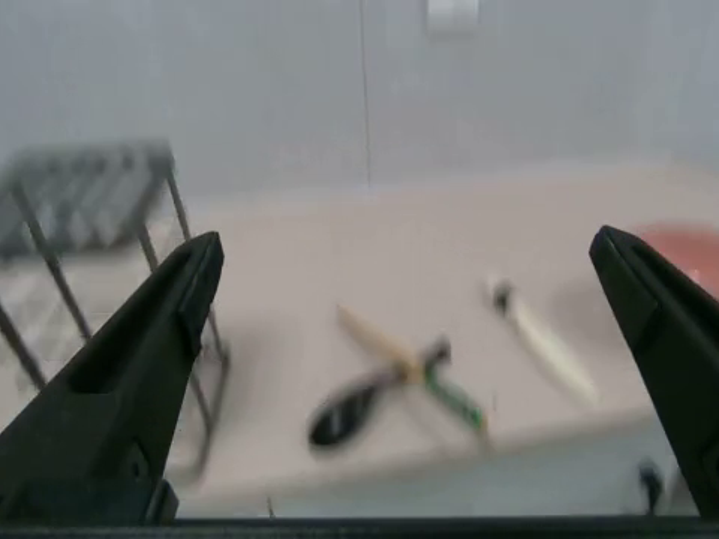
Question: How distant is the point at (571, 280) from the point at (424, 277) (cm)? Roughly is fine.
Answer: 18 cm.

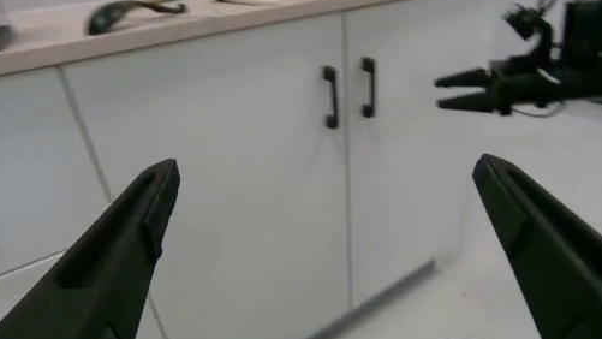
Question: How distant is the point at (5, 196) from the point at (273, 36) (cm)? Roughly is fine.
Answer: 39 cm.

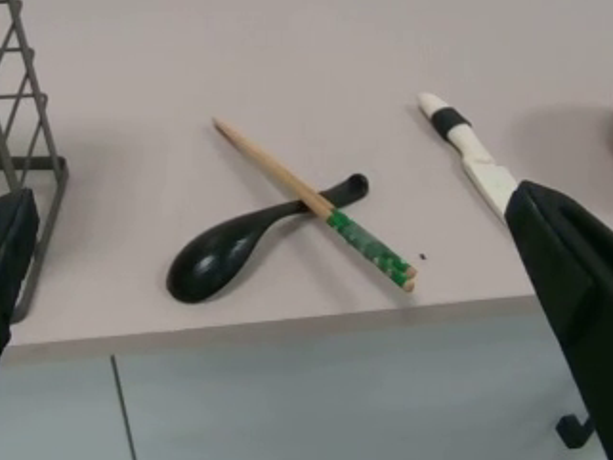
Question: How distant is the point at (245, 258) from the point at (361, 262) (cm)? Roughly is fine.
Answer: 8 cm.

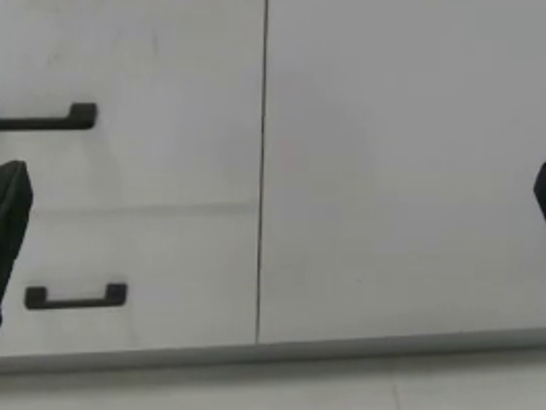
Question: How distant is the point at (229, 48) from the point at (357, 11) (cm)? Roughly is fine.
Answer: 10 cm.

